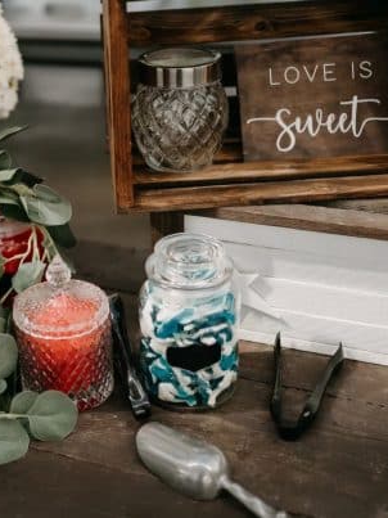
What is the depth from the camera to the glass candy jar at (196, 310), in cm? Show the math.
Opposite edges: (189, 232), (189, 409)
Actual size parallel to the image plane ≈ 22.0 cm
Apparent size = 409 - 232 = 177 px
Focal length ≈ 740 px
Distance = focal length × actual size / apparent size = 740 × 22.0 / 177 = 92.0 cm
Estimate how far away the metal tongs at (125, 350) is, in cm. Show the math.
Opposite edges: (109, 295), (143, 420)
Actual size parallel to the image plane ≈ 18.0 cm
Apparent size = √((143 - 109)² + (420 - 295)²) = 130 px
Distance = focal length × actual size / apparent size = 740 × 18.0 / 130 = 102.5 cm
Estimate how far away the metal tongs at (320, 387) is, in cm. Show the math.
Opposite edges: (279, 332), (280, 437)
Actual size parallel to the image plane ≈ 13.4 cm
Apparent size = √((280 - 279)² + (437 - 332)²) = 105 px
Distance = focal length × actual size / apparent size = 740 × 13.4 / 105 = 94.4 cm
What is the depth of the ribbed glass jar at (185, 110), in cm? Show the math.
Opposite edges: (181, 47), (181, 172)
Actual size parallel to the image plane ≈ 17.9 cm
Apparent size = 172 - 47 = 125 px
Distance = focal length × actual size / apparent size = 740 × 17.9 / 125 = 106.0 cm
